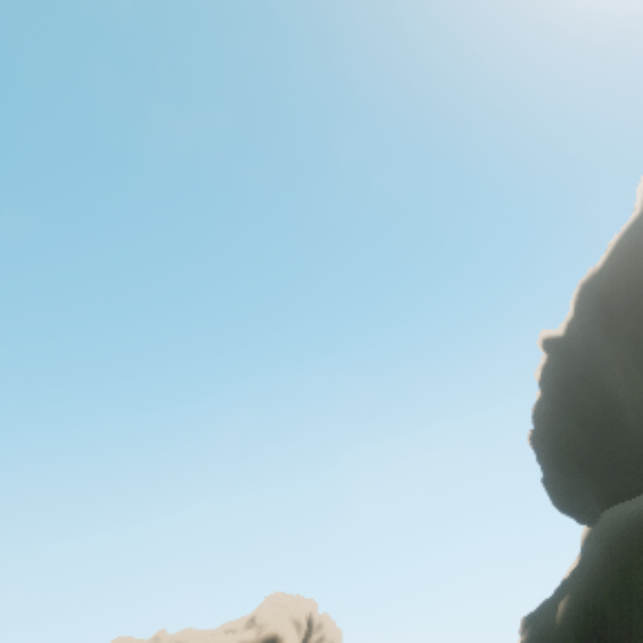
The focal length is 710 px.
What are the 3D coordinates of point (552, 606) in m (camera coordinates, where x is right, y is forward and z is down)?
(9.32, 28.61, 11.10)

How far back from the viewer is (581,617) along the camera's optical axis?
85.0 feet

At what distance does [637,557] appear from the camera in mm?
25587

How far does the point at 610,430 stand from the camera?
48592 millimetres

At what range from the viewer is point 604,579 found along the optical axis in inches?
1017

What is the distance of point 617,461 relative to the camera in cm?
4815

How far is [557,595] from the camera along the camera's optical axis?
28.8 m

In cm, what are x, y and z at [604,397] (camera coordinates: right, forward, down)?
(2028, 4944, 518)

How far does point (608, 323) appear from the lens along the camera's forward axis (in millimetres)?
44055

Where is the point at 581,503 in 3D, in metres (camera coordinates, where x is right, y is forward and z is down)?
(20.77, 55.84, 14.10)

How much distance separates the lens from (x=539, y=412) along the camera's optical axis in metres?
57.6

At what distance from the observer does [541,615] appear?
28.4 metres
